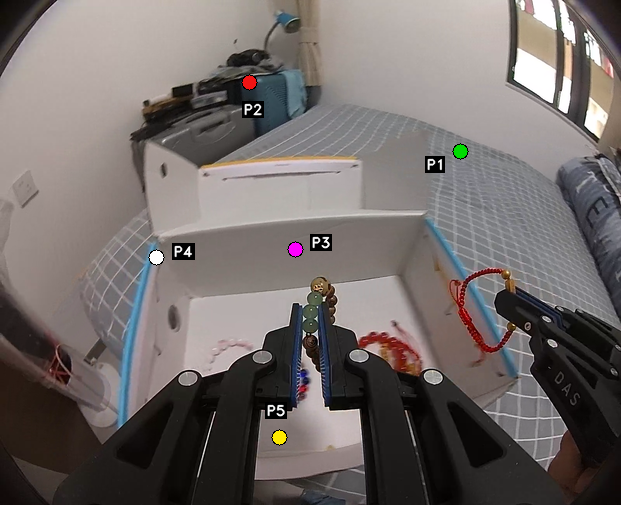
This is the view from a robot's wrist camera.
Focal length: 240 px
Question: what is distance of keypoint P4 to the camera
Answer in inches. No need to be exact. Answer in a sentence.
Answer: Measured from the camera, keypoint P4 is 9 in away.

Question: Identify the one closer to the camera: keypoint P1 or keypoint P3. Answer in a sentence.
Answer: In this photo, of keypoint P1 and keypoint P3, the one closer to the camera is keypoint P3.

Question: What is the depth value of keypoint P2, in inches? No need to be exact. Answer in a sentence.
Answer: Relative to the camera, keypoint P2 sits at a depth of 30 in.

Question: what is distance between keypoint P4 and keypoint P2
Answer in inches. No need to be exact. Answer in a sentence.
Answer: The real-world distance between keypoint P4 and keypoint P2 is approximately 35 in.

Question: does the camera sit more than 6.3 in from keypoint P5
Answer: Yep.

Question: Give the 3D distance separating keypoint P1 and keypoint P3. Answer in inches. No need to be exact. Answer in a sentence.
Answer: Between keypoint P1 and keypoint P3, the distance is 38 in.

